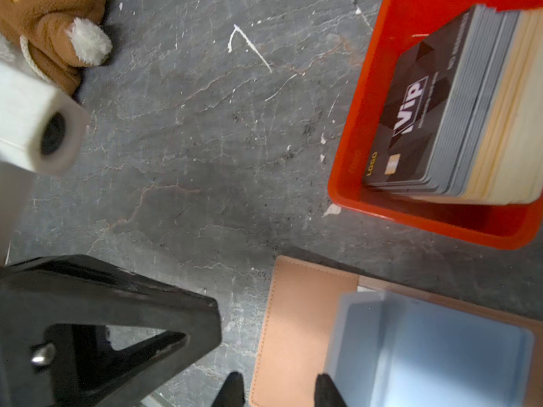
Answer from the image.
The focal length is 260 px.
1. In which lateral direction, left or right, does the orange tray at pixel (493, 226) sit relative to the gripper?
right
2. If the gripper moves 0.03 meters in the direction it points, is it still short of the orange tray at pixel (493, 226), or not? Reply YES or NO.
YES
